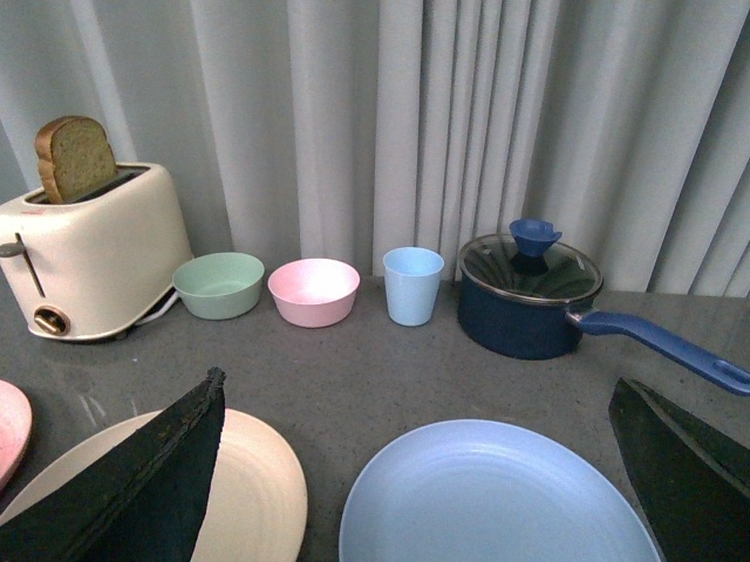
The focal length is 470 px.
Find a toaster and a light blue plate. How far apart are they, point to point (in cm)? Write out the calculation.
Toaster: at (89, 262), depth ≈ 50.0 cm
Light blue plate: at (462, 491), depth ≈ 38.5 cm
Offset across the image ≈ 42.7 cm
Depth offset = 50.0 − 38.5 = 11.5 cm
Total distance = √(offset across the image² + depth offset²) = √(42.7² + 11.5²) = 44.2 cm
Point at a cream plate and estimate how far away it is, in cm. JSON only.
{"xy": [256, 515], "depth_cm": 35.6}
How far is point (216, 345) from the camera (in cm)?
55.4
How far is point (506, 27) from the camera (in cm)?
51.6
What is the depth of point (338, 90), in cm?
57.6
